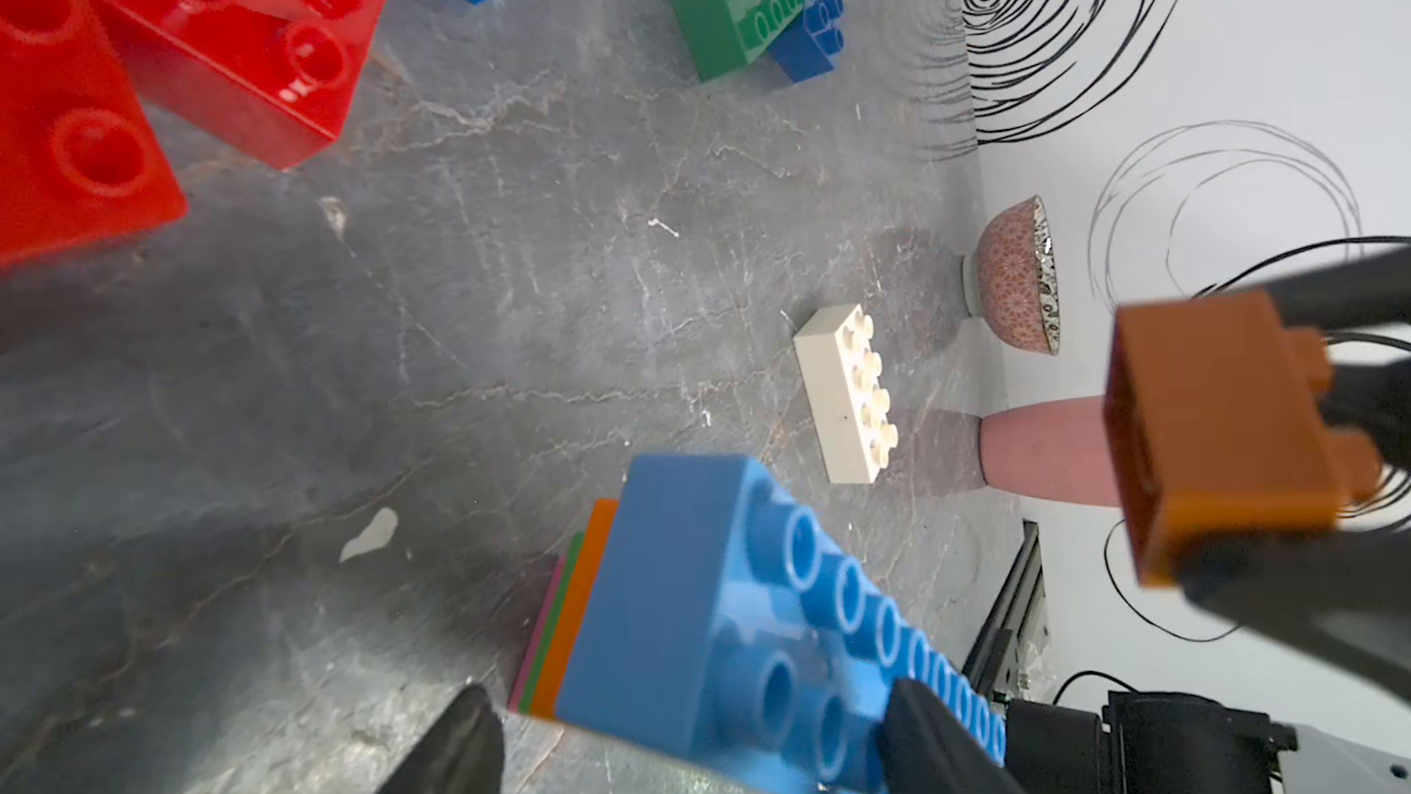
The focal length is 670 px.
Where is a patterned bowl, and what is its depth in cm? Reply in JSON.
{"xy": [1013, 264], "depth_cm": 48.5}
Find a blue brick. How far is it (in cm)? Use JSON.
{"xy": [742, 649], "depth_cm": 7.5}
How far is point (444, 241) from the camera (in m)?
0.139
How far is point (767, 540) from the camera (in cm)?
8.1
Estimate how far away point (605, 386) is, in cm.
17.5
